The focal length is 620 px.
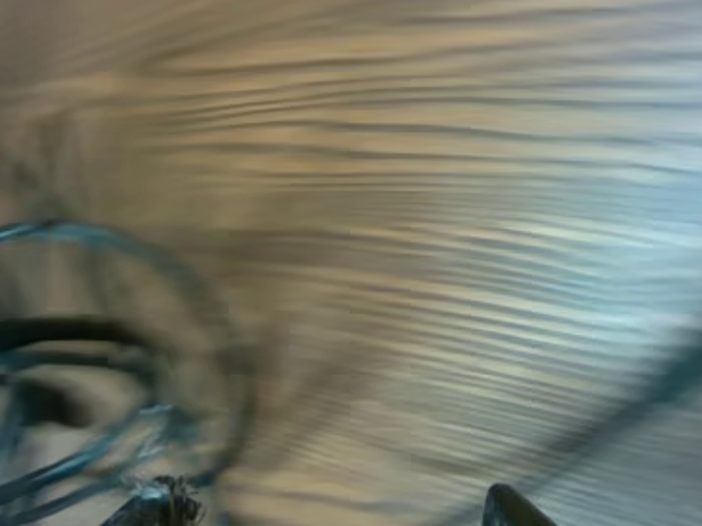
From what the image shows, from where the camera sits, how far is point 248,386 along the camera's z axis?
244mm

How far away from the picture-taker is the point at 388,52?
21.1cm

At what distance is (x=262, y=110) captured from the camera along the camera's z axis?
0.793 feet

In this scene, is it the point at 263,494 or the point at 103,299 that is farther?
the point at 103,299

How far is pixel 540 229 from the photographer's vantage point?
0.598ft

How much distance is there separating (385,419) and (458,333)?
0.041 meters

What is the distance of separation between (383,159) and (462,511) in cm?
11.9

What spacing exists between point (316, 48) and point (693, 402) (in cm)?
16.8

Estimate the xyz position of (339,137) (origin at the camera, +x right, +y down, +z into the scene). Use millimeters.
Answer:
(-4, -45, 222)

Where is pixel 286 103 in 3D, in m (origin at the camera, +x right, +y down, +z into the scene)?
(-0.025, -0.060, 0.235)

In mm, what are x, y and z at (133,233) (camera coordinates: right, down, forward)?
(-101, -13, 284)

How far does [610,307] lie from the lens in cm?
17.1

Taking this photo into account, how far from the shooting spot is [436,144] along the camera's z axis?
20.1 centimetres

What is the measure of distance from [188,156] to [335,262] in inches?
3.53

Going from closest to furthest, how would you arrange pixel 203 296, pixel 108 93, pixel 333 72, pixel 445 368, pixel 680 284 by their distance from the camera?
pixel 680 284 → pixel 445 368 → pixel 333 72 → pixel 203 296 → pixel 108 93

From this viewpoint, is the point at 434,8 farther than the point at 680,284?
Yes

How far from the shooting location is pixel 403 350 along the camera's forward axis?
20.6 centimetres

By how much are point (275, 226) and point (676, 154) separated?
0.138 metres

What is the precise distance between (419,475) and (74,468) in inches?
7.72

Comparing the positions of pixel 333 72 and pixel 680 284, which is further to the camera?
pixel 333 72

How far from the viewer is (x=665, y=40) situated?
16.5cm

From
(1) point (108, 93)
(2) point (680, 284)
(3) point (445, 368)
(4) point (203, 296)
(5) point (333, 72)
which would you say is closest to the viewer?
(2) point (680, 284)

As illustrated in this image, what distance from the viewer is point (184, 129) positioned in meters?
0.265
